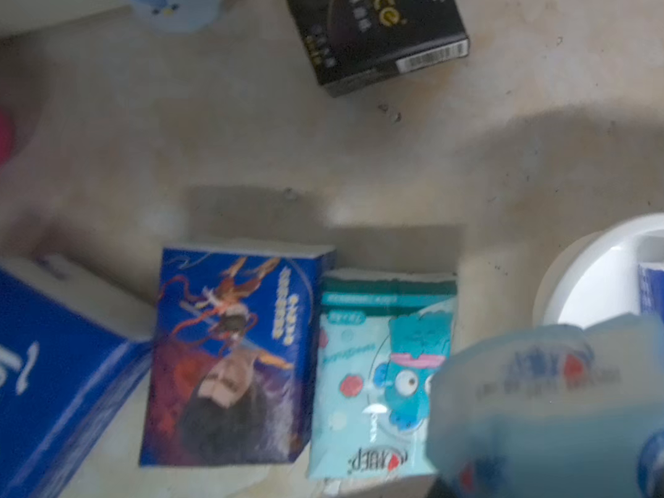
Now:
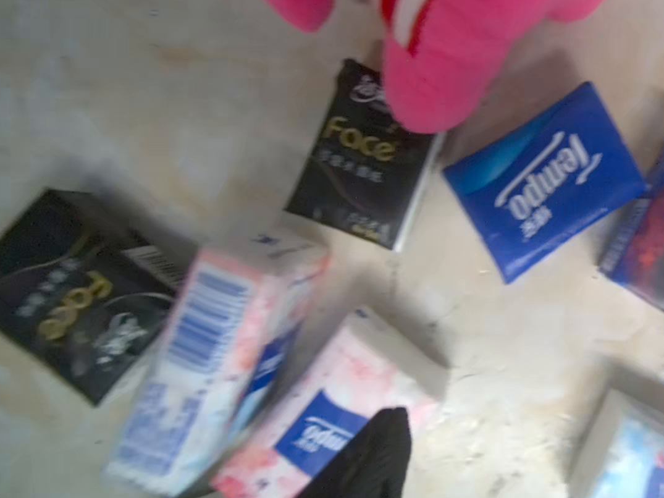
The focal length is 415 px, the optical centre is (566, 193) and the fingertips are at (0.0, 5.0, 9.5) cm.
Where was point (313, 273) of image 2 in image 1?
out of view
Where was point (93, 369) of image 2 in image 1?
out of view
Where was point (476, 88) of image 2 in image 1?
out of view
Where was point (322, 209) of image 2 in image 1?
out of view
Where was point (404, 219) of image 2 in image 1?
out of view
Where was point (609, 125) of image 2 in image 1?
[42, 301]
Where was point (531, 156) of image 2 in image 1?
out of view
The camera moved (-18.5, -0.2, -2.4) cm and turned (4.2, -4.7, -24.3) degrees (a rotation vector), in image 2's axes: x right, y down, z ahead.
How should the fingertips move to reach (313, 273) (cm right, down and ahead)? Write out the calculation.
In image 1: out of view, so can't triangulate
Depth by eye ~ 17.2 cm
Right of the camera ~ -10.5 cm
Down from the camera ~ 3.1 cm
From the fingertips = (right, down, depth) - fingertips = (-10.5, 3.1, 17.2) - (0.0, 5.0, 9.5) = (-10.5, -1.9, 7.7) cm
Between the fingers? no
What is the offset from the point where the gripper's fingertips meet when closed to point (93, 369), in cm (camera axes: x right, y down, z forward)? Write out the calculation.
In image 1: out of view, so can't triangulate
Depth by eye ~ 15.2 cm
Right of the camera ~ -17.4 cm
Down from the camera ~ 6.1 cm
From the fingertips = (right, down, depth) - fingertips = (-17.4, 6.1, 15.2) - (0.0, 5.0, 9.5) = (-17.4, 1.1, 5.7) cm
Between the fingers? no
